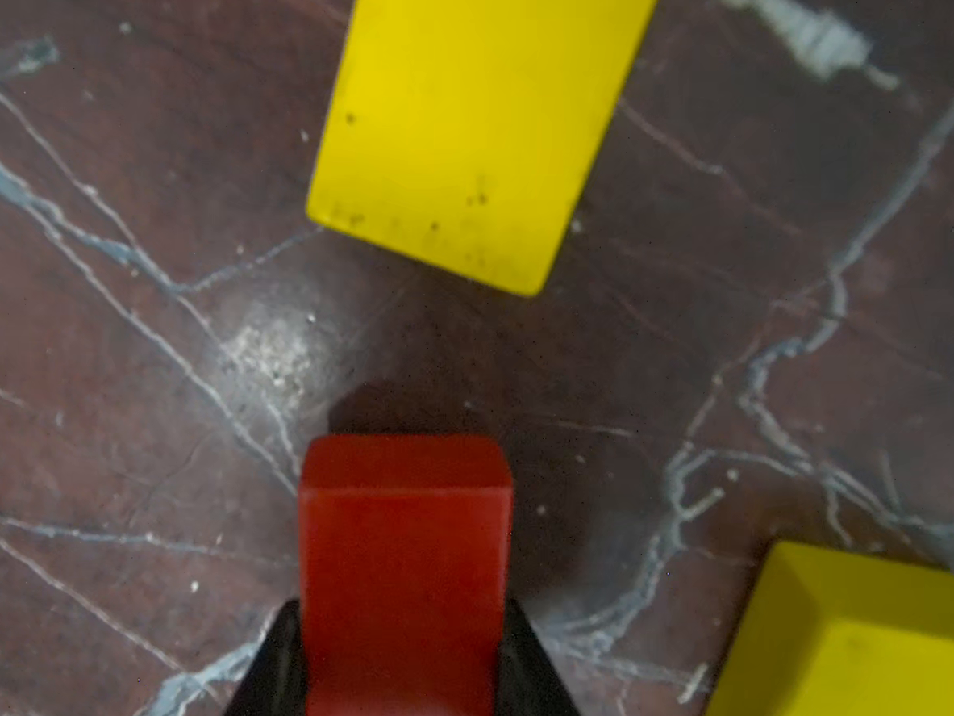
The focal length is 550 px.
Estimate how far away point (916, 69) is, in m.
0.066
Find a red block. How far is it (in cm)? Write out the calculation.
Position in the image: (405, 502)
Opposite edges: (302, 621), (501, 621)
Apparent size = 501 - 302 = 199 px
True size ≈ 2.8 cm
Distance = focal length * true size / apparent size = 550 * 2.8 / 199 = 7.7 cm
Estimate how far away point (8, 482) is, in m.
0.101
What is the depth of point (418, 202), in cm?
6.3
